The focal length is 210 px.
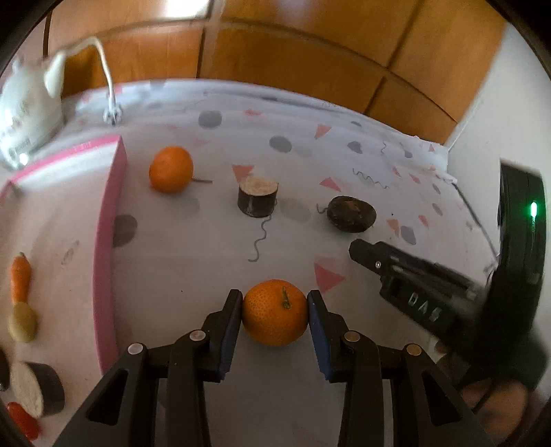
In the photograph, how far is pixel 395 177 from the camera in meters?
0.310

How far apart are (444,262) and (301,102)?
38.6 cm

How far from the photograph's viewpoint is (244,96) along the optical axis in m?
0.333

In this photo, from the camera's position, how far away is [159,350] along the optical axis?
0.069 m

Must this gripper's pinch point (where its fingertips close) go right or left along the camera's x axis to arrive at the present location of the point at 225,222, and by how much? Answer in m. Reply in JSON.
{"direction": "left", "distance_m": 0.038}

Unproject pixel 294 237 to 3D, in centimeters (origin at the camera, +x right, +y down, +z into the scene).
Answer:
(1.8, -0.2, 17.8)

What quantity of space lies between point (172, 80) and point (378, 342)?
465 millimetres

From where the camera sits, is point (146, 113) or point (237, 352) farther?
point (146, 113)

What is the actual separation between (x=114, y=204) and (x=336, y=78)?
18.09 inches

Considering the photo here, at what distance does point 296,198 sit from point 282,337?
0.143 metres

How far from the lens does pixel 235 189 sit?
0.192m

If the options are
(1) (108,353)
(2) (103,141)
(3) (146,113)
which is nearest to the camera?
(1) (108,353)

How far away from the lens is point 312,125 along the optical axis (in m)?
0.273

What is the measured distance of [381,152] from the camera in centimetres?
32.6

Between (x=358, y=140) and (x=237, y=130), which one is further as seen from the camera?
(x=358, y=140)

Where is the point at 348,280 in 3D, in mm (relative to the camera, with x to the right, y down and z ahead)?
(63, 34, 166)

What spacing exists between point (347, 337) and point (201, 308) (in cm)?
8.8

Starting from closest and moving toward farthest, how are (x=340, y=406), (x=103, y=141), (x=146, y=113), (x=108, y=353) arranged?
(x=108, y=353) < (x=340, y=406) < (x=103, y=141) < (x=146, y=113)

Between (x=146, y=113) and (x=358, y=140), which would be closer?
(x=146, y=113)

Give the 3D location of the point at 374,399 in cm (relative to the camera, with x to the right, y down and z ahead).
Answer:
(3.0, 4.7, 4.4)

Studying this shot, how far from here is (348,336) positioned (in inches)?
2.99

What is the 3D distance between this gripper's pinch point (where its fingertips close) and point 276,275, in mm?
23

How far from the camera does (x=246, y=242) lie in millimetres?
160

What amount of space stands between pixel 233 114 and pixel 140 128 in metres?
0.121

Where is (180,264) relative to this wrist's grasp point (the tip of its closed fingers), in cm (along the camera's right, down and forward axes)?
(-6.3, -1.8, 0.4)

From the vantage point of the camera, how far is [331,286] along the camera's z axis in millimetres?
159

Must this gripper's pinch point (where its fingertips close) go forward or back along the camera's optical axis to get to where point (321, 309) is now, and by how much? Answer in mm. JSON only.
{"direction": "back", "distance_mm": 33}
